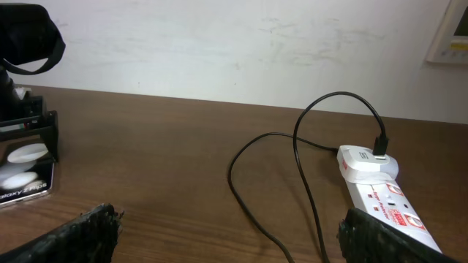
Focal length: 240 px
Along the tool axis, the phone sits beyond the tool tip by 25.1 centimetres.
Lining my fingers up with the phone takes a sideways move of 33.4 centimetres to the left.
